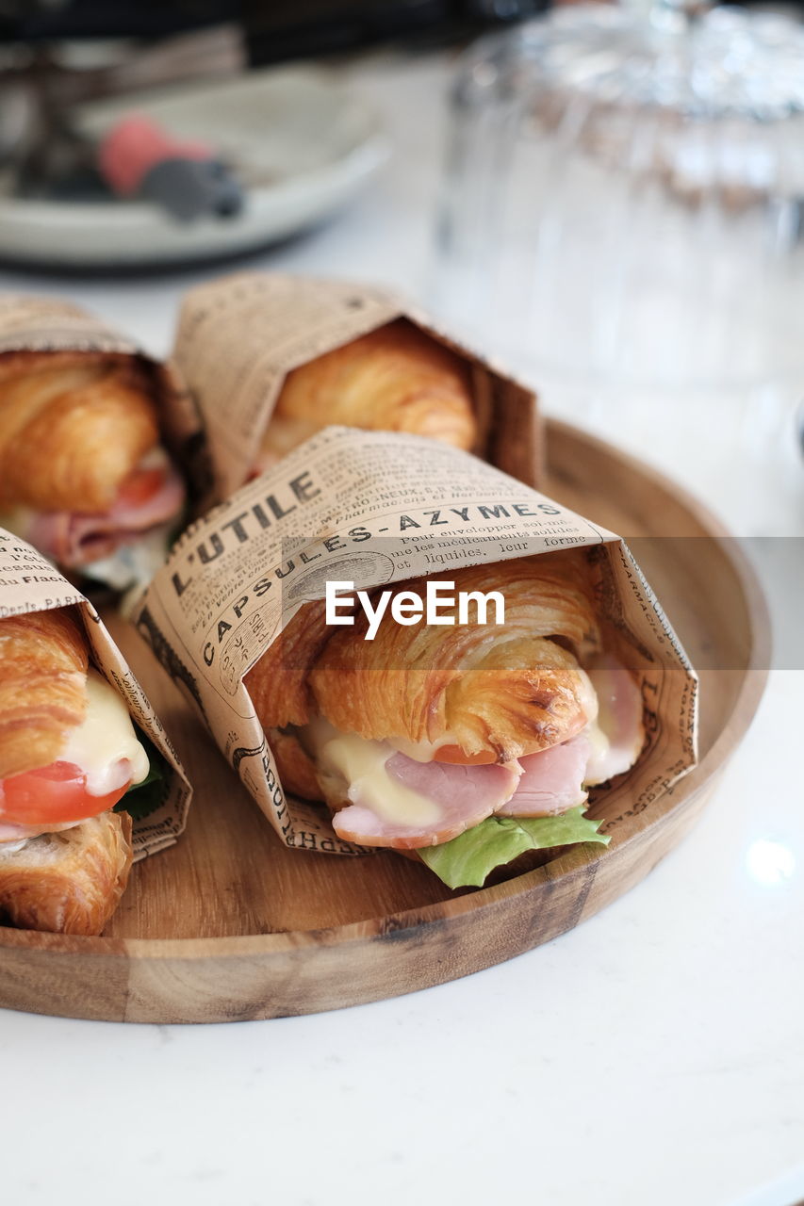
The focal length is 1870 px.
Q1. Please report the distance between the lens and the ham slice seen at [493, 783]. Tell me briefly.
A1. That's 46.5 cm.

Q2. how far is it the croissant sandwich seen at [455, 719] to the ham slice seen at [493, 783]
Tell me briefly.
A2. The distance is about 1.8 cm.

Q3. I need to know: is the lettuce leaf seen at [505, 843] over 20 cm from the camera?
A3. yes

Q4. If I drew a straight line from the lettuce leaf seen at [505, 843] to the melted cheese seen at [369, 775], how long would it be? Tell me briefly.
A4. approx 4.1 cm

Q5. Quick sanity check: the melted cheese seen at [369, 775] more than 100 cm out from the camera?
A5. no

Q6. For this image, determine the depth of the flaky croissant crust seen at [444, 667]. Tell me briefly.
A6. 47.1 cm.

